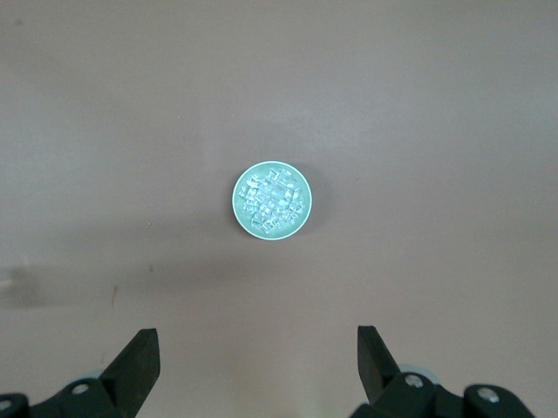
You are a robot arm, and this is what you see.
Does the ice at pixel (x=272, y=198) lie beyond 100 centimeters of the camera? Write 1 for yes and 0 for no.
0
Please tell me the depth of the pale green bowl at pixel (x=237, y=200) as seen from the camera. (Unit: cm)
58.6 centimeters.
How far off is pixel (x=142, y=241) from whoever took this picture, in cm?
62.6 centimeters.
